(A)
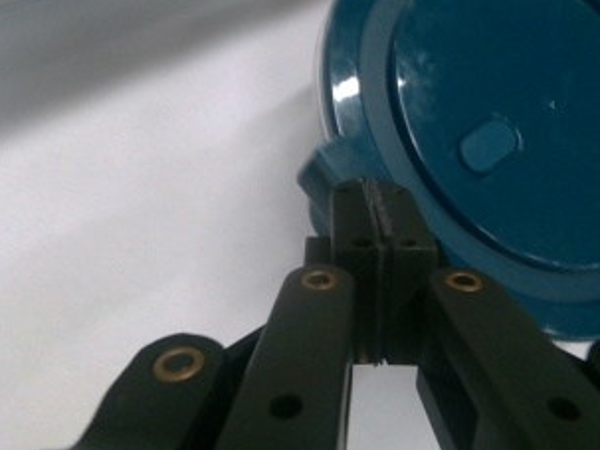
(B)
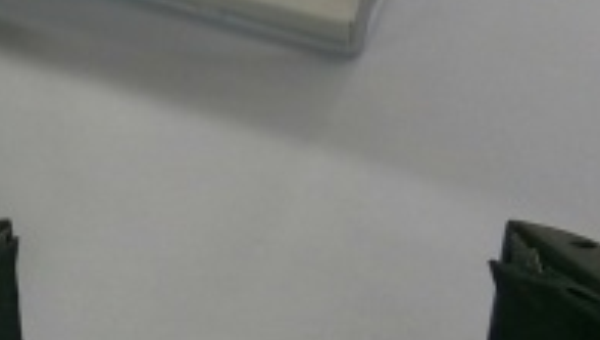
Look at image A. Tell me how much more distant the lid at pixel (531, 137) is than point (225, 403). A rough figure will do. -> 2 inches.
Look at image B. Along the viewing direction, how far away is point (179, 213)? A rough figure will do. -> 8 inches.
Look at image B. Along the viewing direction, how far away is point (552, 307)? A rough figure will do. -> 3 inches.
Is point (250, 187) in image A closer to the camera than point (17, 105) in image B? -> Yes.
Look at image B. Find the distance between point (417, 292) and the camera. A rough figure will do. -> 8 inches.
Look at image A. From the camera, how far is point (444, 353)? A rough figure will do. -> 3 inches.
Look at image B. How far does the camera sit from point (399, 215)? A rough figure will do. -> 9 inches.
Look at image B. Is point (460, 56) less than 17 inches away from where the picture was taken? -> Yes.
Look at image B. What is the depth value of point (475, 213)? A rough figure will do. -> 9 inches.
